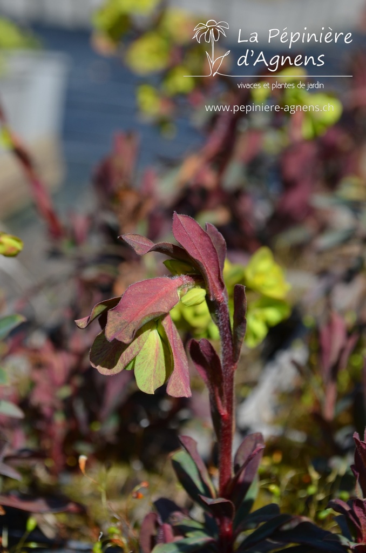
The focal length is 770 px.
How wide is the green leaf seen at 153,363, so I know how far to open the claw (cm)? No need to be exact. Just the number.
1

